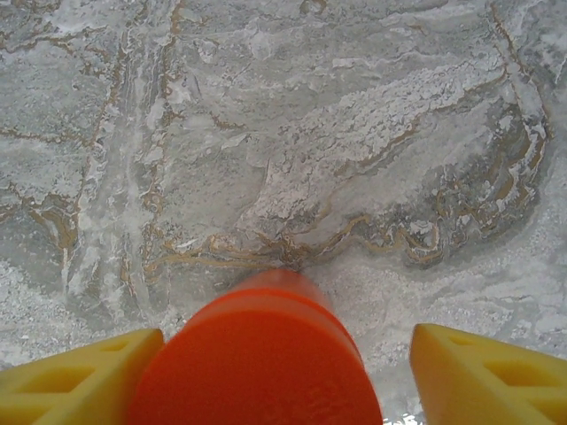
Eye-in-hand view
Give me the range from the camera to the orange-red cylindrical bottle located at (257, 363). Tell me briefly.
Close to 6.9 centimeters.
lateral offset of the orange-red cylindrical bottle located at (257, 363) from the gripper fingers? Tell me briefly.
Maybe 0.7 centimeters left.
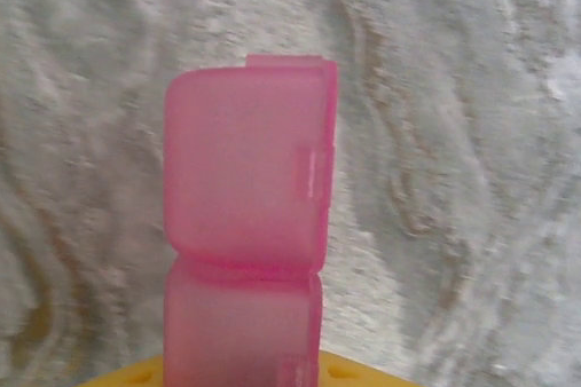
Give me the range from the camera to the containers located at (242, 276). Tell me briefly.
Close to 6.5 centimeters.
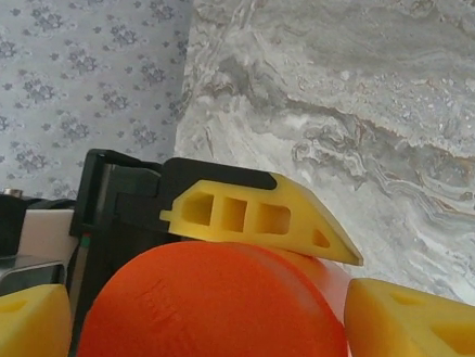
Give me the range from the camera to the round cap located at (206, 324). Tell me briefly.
Close to 7.9 centimeters.
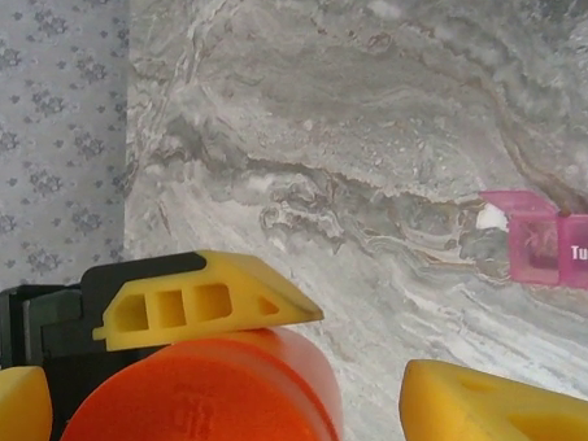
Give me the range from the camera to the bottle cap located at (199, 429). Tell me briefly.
Close to 8.0 centimeters.
